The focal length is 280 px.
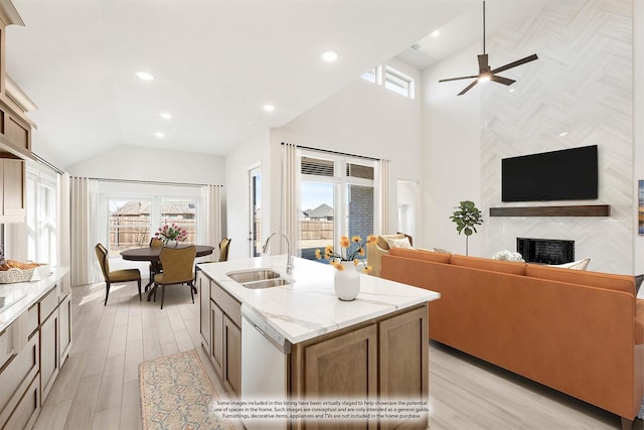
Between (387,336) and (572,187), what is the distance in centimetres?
520

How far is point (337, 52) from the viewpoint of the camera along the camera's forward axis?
244cm

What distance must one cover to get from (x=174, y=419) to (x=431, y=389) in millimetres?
1817

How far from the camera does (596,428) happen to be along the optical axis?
5.50ft

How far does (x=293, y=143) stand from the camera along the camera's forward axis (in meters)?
4.72

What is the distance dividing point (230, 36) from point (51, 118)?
2.47 meters

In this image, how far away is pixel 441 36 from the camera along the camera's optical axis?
231 inches

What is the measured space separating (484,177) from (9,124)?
6.82 meters

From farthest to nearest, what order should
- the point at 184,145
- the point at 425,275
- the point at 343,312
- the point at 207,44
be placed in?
the point at 184,145 → the point at 425,275 → the point at 207,44 → the point at 343,312

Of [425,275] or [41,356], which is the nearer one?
[41,356]

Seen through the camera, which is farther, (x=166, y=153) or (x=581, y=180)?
(x=166, y=153)

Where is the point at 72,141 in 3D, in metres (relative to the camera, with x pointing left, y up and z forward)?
(3.60, 1.06, 3.98)

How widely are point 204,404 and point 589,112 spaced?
657 cm

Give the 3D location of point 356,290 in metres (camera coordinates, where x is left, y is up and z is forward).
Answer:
(-0.19, -0.42, 1.53)

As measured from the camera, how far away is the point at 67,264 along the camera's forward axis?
4688 millimetres

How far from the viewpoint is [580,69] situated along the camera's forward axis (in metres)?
4.62

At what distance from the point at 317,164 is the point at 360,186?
1.22 m

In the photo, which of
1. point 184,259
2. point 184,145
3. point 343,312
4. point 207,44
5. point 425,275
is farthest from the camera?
point 184,145

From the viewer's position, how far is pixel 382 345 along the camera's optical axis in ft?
4.65

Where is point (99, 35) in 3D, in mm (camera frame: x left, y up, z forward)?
(1663, 1337, 2053)

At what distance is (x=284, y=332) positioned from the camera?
1.14 m

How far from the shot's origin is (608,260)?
4297 mm

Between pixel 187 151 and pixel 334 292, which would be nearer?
pixel 334 292
